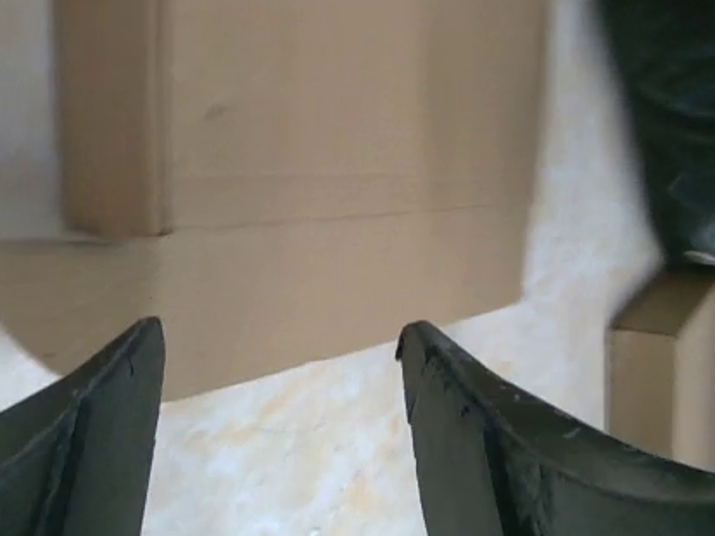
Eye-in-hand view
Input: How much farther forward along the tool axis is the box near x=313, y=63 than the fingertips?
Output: 13.6 cm
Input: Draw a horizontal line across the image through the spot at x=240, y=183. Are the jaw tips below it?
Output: yes
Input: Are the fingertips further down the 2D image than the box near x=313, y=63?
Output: yes
